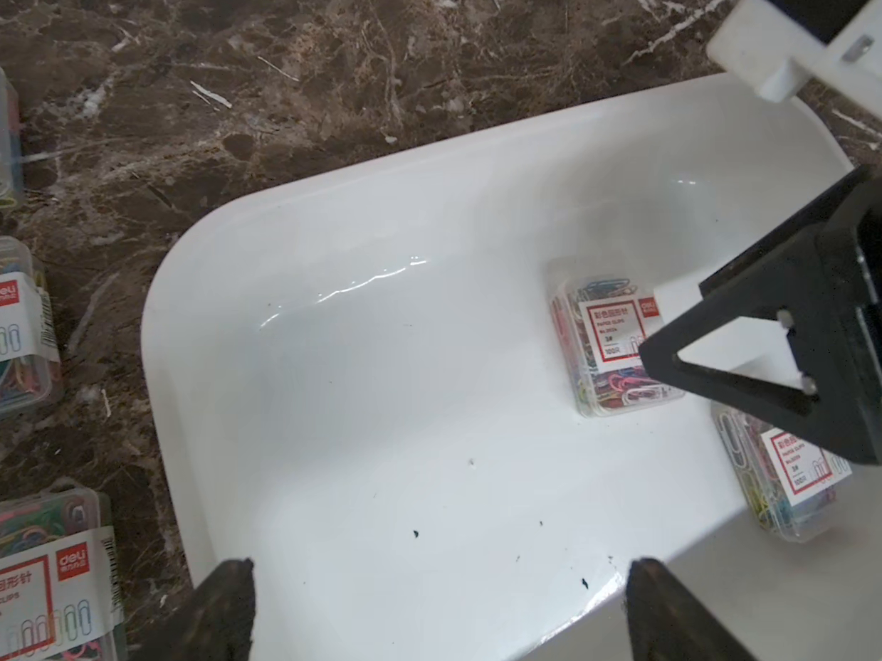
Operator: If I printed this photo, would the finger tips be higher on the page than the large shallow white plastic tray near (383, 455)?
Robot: No
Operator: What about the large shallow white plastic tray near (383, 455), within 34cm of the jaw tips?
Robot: Yes
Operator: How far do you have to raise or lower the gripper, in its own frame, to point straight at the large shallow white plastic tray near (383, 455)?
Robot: 7.2cm down
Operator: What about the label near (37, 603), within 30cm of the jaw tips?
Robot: Yes
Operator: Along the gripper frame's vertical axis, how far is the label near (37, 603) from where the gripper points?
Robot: 7.4cm down
